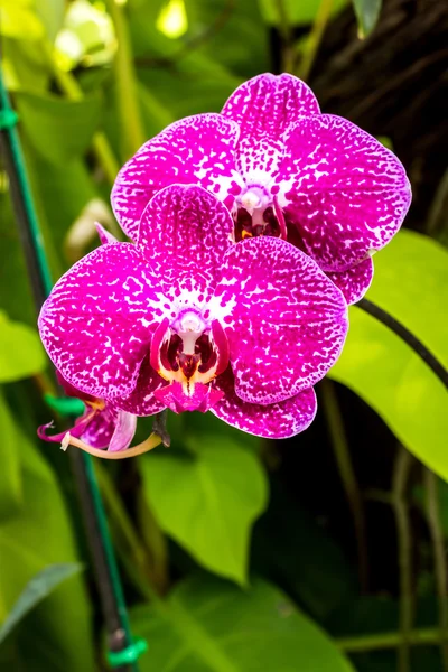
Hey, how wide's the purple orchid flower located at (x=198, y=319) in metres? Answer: 0.084
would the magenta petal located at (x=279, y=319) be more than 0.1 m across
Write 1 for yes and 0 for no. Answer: 0
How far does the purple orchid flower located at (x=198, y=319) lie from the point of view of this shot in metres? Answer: 0.322
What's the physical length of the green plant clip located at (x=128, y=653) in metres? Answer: 0.017
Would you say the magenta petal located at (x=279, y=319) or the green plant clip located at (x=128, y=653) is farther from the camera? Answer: green plant clip
